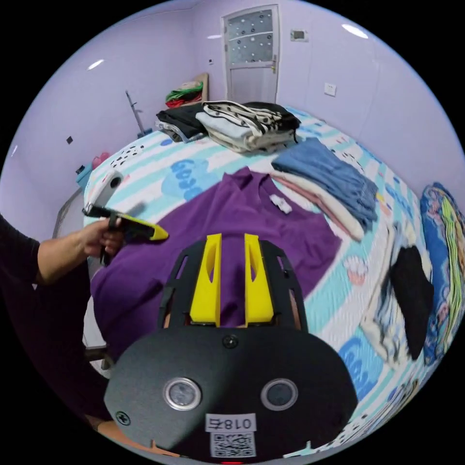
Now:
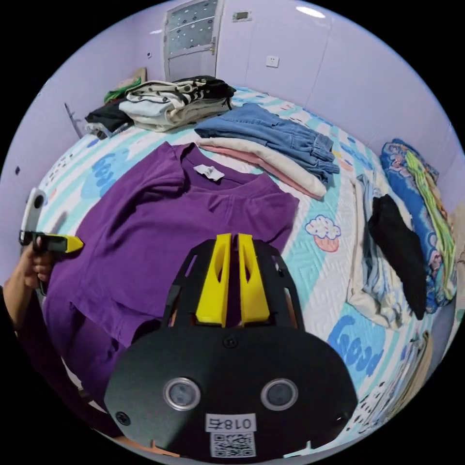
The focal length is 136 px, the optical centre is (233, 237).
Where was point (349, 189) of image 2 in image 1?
[384, 234]
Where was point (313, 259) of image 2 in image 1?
[343, 287]
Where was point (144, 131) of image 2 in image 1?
[220, 146]
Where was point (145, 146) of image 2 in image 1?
[223, 162]
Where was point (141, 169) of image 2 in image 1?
[224, 186]
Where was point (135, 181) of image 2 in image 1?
[221, 196]
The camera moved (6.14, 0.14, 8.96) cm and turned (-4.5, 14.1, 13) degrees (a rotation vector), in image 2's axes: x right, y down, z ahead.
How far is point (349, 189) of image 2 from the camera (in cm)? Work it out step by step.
Match in image 1: (384, 234)
Lens distortion: too large to triangulate
Depth ≈ 31.3 cm
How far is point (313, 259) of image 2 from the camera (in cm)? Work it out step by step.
Match in image 1: (343, 287)
Lens distortion: too large to triangulate
Depth ≈ 21.4 cm
